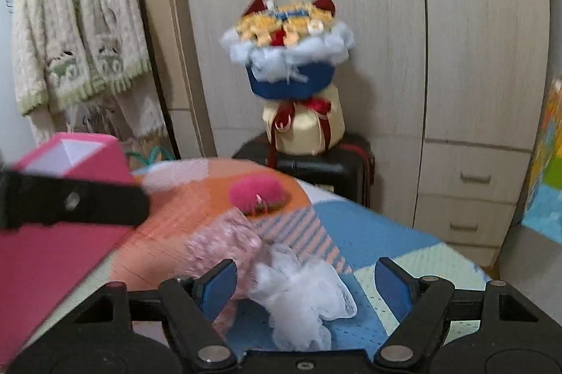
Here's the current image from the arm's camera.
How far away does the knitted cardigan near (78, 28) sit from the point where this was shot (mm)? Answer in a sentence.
The depth at the knitted cardigan near (78, 28) is 733 mm.
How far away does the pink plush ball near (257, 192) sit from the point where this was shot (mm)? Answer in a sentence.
The depth at the pink plush ball near (257, 192) is 337 mm.
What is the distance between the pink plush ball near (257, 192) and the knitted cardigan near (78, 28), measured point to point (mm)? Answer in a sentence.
A string stretched from the pink plush ball near (257, 192) to the knitted cardigan near (78, 28) would measure 1004 mm.
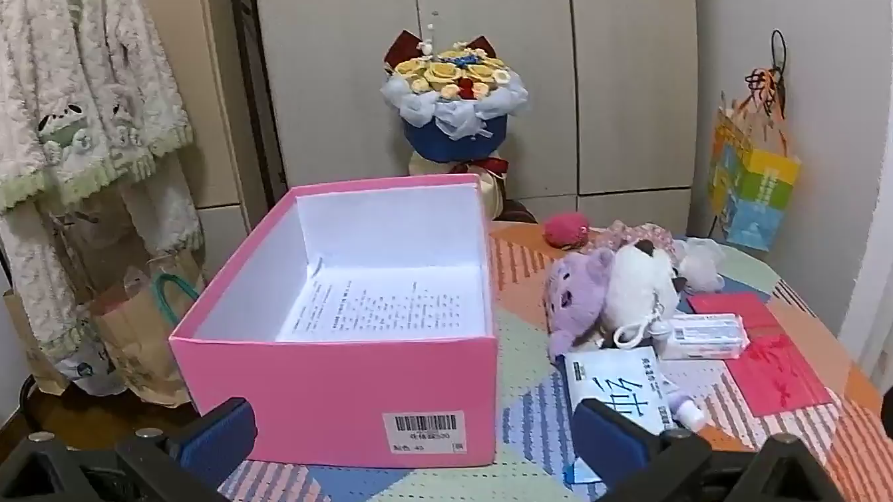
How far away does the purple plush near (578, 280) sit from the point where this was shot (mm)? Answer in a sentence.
The depth at the purple plush near (578, 280) is 396 mm.
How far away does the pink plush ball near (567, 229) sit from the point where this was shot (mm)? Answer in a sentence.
The depth at the pink plush ball near (567, 229) is 588 mm.
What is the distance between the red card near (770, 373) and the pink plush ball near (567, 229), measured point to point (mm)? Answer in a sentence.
A string stretched from the red card near (770, 373) to the pink plush ball near (567, 229) would measure 311 mm.
